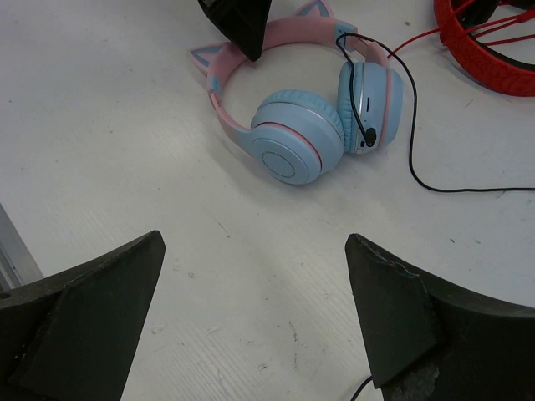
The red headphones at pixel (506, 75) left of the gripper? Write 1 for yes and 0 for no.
0
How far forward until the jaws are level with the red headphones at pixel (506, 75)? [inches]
around 8.7 in
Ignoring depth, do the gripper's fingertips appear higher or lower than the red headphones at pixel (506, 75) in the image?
lower
